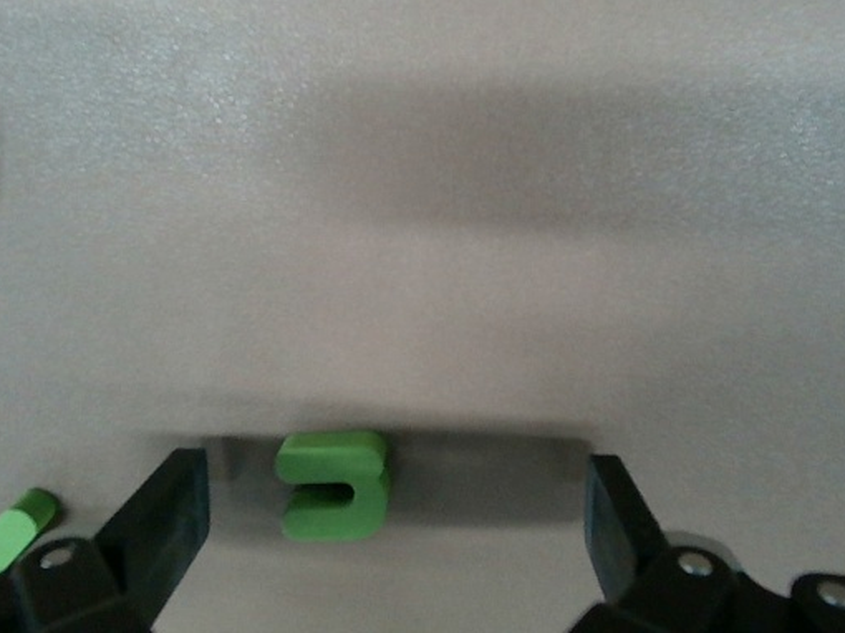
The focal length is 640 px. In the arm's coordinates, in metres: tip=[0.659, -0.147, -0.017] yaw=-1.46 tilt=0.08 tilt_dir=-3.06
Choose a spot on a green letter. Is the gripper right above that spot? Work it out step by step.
Green letter: pixel (332, 481)
Spot straight below the gripper: (397, 485)
Offset right in the picture ≈ -0.014 m
Offset up in the picture ≈ 0.014 m
Picture right, in the arm's axes = (cos(yaw), sin(yaw)) = (cos(-1.46), sin(-1.46)) = (0.111, -0.994)
Picture up, in the arm's axes = (-sin(yaw), cos(yaw)) = (0.994, 0.111)
Move = offset right * picture right + offset up * picture up = -0.014 * (0.111, -0.994) + 0.014 * (0.994, 0.111) = (0.012, 0.015) m
Goal = tip + move = (0.659, -0.147) + (0.012, 0.015) = (0.671, -0.132) m
Length of the move = sqrt(0.012^2 + 0.015^2) = 0.019 m
Lined up (within 0.02 m)? 0.019 < 0.02, so yes
